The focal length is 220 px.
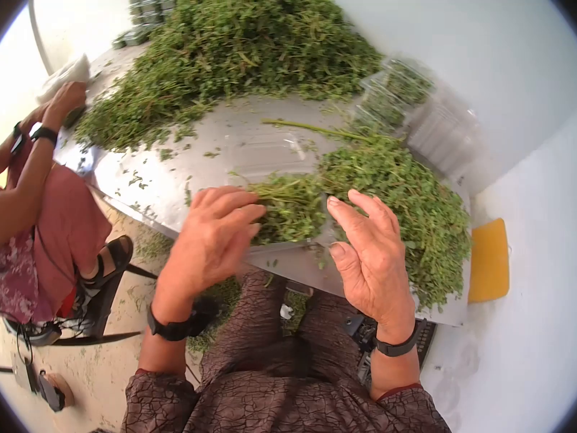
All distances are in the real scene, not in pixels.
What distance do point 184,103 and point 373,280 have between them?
1.493 ft

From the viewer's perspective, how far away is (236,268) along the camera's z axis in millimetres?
233

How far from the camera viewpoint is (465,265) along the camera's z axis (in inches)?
12.74

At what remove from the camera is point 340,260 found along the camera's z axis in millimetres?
200

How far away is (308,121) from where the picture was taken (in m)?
0.411

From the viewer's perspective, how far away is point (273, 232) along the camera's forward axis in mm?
270

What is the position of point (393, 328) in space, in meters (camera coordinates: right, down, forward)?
(0.115, 0.123, 0.201)

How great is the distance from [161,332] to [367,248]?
9.74 inches

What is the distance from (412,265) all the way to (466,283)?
0.159m

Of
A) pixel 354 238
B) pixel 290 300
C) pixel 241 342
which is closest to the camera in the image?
pixel 354 238

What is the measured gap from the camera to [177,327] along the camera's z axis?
21.4 centimetres

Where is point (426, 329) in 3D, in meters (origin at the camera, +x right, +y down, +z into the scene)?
(0.604, 0.498, 0.743)

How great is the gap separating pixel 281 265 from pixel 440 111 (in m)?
0.366

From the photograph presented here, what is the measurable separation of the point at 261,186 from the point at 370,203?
136mm

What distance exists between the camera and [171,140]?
345 mm

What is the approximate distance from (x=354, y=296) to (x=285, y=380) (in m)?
0.184

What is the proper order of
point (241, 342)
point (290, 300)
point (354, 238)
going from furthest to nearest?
point (290, 300) → point (241, 342) → point (354, 238)

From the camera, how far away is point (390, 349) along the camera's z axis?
21.2cm

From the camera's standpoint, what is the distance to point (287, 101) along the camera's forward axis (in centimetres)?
43.0

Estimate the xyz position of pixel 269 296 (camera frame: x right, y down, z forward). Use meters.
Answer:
(-0.039, 0.164, 0.432)

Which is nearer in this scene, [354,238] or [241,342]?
[354,238]
